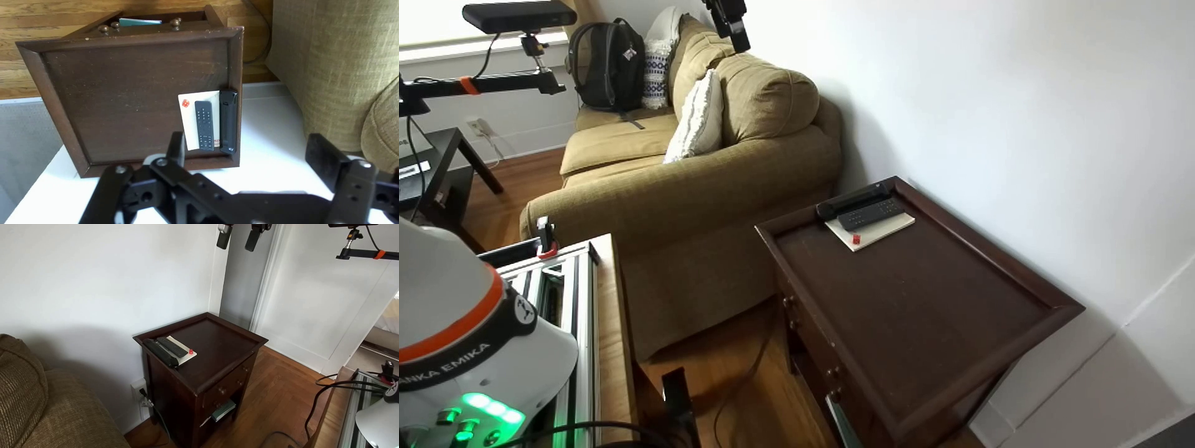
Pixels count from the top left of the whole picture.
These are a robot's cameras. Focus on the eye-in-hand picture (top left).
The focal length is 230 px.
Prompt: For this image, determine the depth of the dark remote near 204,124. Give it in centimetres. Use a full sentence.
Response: From the viewpoint of this photo, the dark remote near 204,124 is 63 centimetres away.

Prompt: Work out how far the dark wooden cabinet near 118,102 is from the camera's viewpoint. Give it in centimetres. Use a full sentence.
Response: The distance between the lens and the dark wooden cabinet near 118,102 is 62 centimetres.

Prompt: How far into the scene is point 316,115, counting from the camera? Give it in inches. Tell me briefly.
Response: In camera coordinates, point 316,115 has a depth of 27 inches.

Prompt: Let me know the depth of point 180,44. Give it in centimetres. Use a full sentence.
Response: The estimated depth of point 180,44 from the camera is 54 centimetres.

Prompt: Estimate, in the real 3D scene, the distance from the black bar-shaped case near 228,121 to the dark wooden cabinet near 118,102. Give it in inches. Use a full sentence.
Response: Measured point to point, the black bar-shaped case near 228,121 and the dark wooden cabinet near 118,102 are 12 inches apart.

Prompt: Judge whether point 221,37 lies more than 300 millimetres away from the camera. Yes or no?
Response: Yes.

